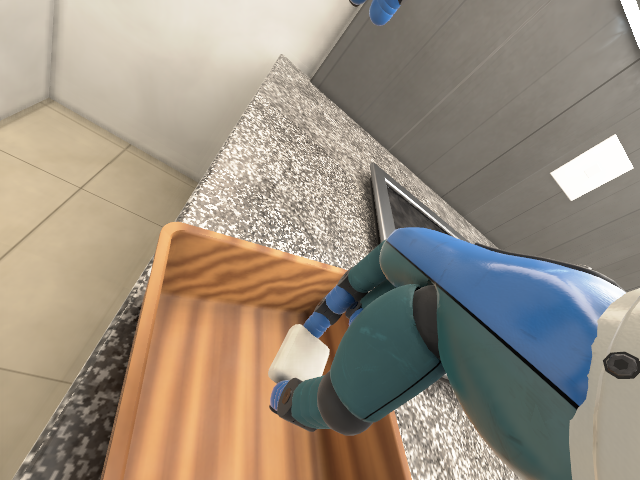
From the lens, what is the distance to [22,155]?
1149mm

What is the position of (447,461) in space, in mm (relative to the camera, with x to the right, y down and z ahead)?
(226, 393, 486)

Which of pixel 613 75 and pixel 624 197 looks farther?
pixel 624 197

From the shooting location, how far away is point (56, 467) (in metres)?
0.216

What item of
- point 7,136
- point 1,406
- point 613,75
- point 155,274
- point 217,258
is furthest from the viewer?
point 7,136

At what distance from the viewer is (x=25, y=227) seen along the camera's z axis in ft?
3.366

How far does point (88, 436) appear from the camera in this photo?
9.24 inches

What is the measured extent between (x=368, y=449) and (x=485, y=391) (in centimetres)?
32.1

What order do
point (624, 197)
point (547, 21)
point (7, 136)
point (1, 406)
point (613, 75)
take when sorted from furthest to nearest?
point (624, 197) > point (7, 136) > point (613, 75) > point (547, 21) > point (1, 406)

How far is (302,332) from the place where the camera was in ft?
0.555

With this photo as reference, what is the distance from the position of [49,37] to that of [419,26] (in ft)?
5.003

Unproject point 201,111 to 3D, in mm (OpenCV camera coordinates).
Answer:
(-593, -643, 1371)

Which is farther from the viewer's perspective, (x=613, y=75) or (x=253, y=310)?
(x=613, y=75)

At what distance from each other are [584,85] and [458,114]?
0.474m

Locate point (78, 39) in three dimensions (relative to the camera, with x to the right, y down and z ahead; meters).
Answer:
(-1.039, -0.863, 1.179)

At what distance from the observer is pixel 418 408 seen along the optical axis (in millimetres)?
512

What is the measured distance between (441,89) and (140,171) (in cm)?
152.6

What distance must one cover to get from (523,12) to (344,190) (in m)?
0.927

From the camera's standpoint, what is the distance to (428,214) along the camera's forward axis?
3.385 feet

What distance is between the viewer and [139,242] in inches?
49.72

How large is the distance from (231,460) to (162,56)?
1515 millimetres

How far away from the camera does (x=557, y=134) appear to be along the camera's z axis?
1255 mm

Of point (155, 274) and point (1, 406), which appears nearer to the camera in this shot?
point (155, 274)
